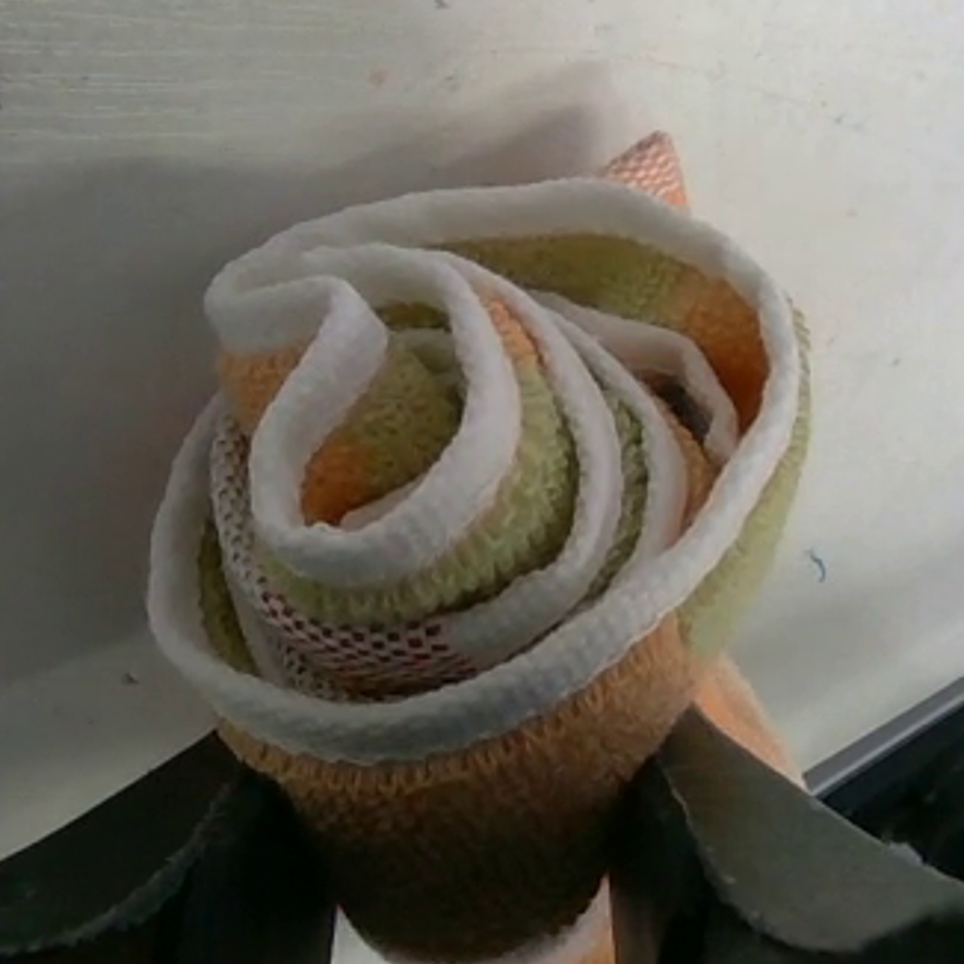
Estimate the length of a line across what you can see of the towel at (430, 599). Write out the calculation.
Real size ≈ 6.9 cm
Endpoints: (334, 891), (570, 181)
Size in pixels = √((570 − 334)² + (891 − 181)²) = 748 px
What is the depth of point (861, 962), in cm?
4.2
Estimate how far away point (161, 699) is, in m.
0.16
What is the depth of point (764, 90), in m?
0.16
